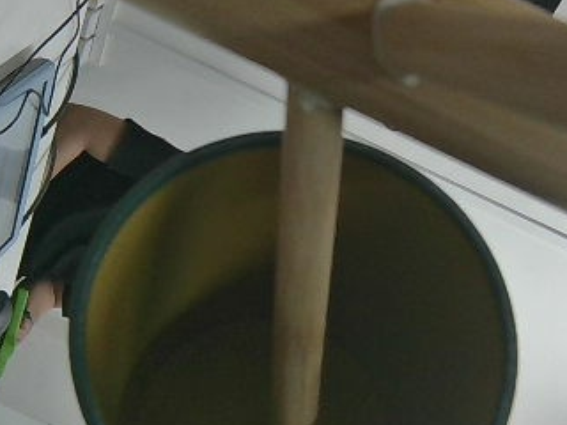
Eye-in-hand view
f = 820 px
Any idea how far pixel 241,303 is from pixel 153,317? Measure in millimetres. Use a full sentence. distance from pixel 241,303 to pixel 153,317 is roughly 23 mm
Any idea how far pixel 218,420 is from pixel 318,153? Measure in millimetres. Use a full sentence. distance from pixel 218,420 to pixel 318,153 is roughly 76 mm
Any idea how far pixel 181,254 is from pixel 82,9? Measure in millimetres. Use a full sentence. distance from pixel 181,254 to pixel 82,9 is roughly 1039 mm
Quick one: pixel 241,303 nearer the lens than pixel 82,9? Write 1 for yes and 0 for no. 1
